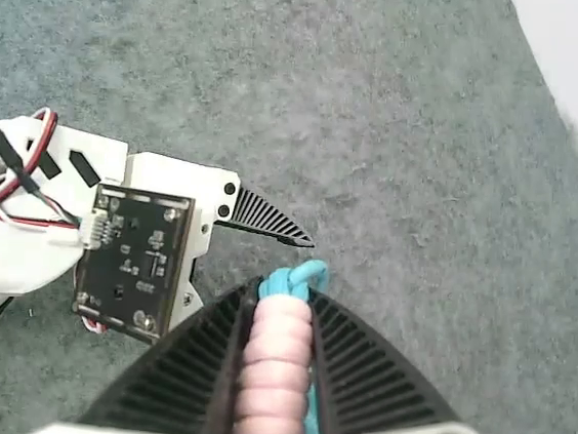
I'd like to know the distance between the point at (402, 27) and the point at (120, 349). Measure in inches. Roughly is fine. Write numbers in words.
Fifteen inches.
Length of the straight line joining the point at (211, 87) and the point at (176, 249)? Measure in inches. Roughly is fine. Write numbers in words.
Eleven inches.
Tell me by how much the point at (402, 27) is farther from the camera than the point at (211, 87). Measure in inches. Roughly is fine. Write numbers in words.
Three inches.
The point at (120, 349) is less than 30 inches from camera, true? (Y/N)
Y.
